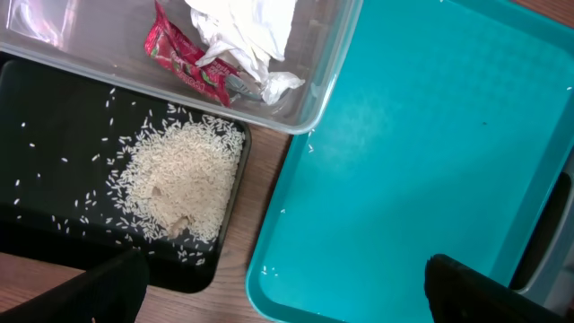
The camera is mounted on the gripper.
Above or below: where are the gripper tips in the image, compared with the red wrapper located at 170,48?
In the image, the gripper tips are below the red wrapper located at 170,48.

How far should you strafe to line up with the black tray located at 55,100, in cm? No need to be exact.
For the fingers to line up with the black tray located at 55,100, the hand should shift 24cm to the left.

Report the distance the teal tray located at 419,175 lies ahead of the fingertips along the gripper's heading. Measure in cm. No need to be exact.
Measured along the approach axis, the fingertips are short of the teal tray located at 419,175 by 22cm.

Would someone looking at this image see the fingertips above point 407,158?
No.

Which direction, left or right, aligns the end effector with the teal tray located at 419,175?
The teal tray located at 419,175 is positioned to the gripper's right.

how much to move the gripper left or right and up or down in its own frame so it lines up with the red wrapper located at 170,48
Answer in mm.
To line the gripper up with the red wrapper located at 170,48 in its own frame, it should move 103mm to the left and 51mm up.

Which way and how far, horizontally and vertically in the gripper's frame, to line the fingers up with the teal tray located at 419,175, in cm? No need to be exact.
To center the teal tray located at 419,175 on the tool axis, the gripper moves 15cm to the right and 9cm down.

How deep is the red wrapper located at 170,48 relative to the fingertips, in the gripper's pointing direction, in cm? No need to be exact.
The along-axis distance from the fingertips to the red wrapper located at 170,48 works out to 20cm.

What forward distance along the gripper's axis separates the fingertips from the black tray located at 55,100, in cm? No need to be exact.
The forward offset of the black tray located at 55,100 from the gripper's fingertips along the gripper's pointing direction is 22cm.

